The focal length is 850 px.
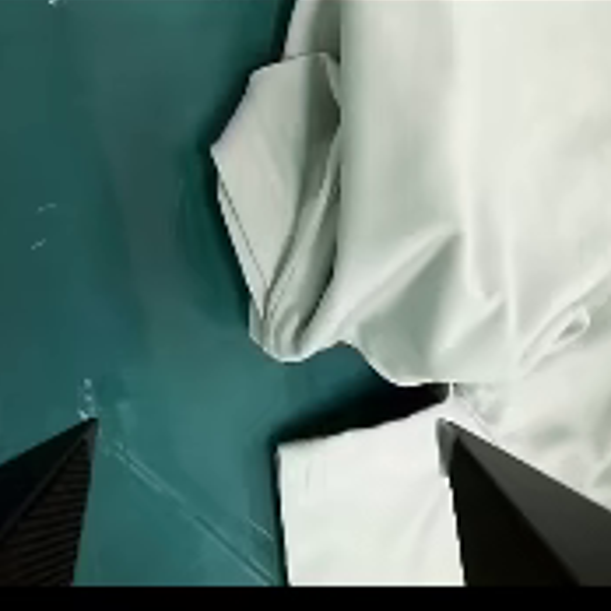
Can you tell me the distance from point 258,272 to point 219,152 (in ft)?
0.148

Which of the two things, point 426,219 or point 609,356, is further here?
point 609,356

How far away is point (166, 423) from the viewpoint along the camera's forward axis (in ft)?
1.001

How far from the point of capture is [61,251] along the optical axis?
266mm

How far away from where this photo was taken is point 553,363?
1.408ft

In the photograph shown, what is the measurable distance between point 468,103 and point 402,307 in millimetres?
81

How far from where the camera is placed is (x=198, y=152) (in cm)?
28.6

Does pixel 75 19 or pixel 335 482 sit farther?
pixel 335 482

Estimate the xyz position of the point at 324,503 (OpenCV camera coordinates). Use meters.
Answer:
(0.008, 0.085, 0.360)

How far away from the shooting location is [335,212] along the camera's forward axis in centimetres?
30.1

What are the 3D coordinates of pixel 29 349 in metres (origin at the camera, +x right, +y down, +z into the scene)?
(-0.089, 0.014, 0.268)

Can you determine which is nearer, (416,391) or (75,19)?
(75,19)

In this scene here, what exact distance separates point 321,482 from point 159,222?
137 millimetres

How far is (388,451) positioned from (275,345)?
92mm

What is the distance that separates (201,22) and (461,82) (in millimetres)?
100

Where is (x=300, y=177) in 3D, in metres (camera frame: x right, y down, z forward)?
(-0.002, -0.045, 0.298)

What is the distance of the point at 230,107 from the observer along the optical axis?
0.289 meters

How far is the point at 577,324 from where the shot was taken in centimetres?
42.5

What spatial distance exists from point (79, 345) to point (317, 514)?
0.137 m

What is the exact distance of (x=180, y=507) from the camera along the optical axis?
0.318m

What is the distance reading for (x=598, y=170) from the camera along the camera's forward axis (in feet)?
1.314
